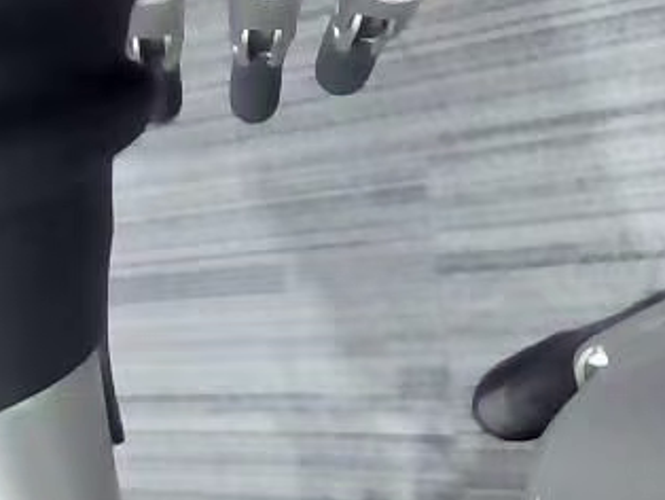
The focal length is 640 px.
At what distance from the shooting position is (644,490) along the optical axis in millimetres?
102

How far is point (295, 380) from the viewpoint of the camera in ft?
2.032

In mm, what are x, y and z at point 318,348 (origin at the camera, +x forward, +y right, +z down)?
(615, -14, 92)

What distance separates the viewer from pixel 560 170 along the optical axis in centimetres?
58.2

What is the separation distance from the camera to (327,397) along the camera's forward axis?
24.15 inches

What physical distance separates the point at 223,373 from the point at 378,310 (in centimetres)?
16.5

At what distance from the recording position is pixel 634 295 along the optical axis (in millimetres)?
572

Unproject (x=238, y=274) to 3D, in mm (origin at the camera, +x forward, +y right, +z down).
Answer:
(632, -92, 24)

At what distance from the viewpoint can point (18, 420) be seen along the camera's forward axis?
0.064 meters

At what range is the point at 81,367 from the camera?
2.71 inches

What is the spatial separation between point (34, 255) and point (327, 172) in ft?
1.845

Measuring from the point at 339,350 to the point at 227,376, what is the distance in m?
0.116

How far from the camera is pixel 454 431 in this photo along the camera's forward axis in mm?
590

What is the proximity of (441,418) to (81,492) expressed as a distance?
0.543 m

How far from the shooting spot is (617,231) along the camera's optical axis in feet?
1.886

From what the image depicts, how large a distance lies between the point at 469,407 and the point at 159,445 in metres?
0.305

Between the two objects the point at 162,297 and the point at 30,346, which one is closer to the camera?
the point at 30,346

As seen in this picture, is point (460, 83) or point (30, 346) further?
point (460, 83)

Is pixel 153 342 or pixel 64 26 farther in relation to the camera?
pixel 153 342

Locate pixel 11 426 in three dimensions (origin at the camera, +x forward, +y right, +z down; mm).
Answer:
(64, -34, 19)

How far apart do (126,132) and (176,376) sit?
61.8 cm
